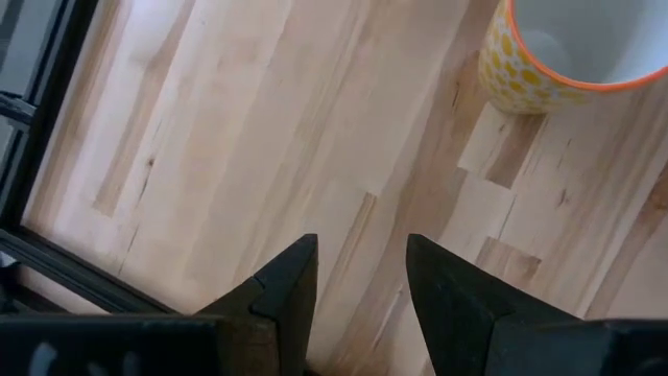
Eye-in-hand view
The arm's lateral step to align the jaws with the cream mug is 16.6 centimetres right.
Viewed through the wrist-mounted camera, the cream mug is displaced vertically from the gripper's boresight by 6.9 centimetres up.
